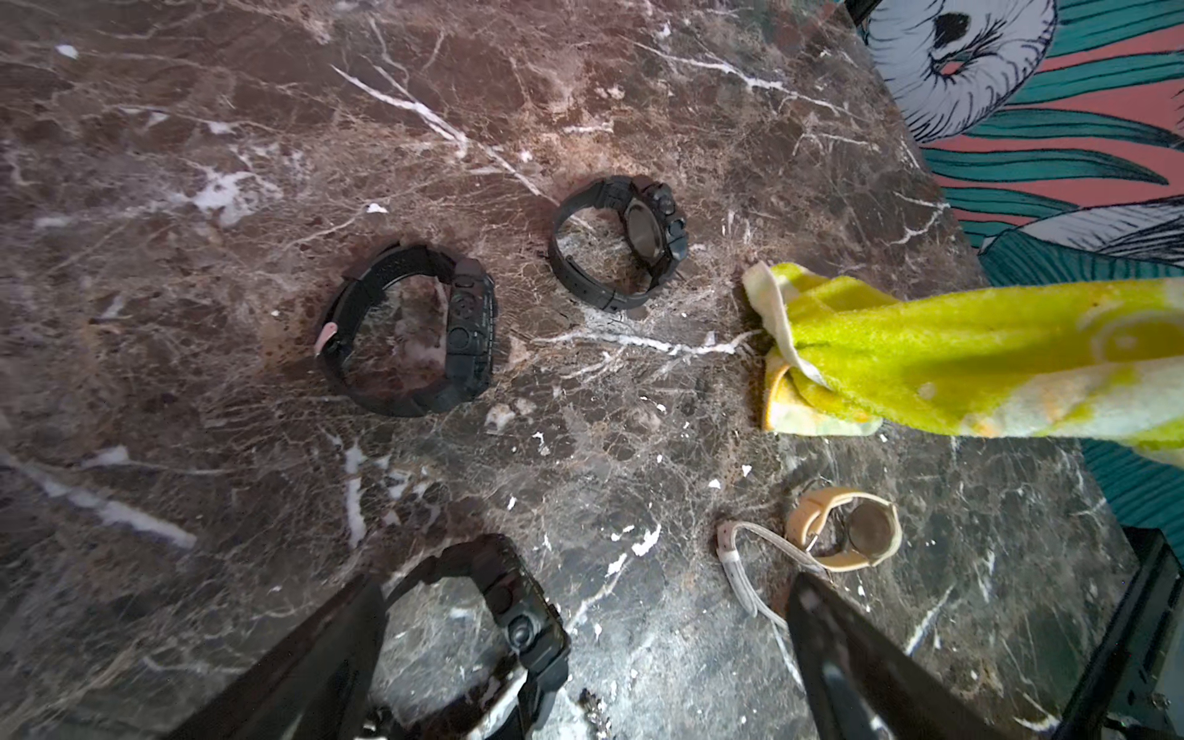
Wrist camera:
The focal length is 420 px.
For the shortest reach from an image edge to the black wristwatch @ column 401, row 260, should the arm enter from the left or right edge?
left
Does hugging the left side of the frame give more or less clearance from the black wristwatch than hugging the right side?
less
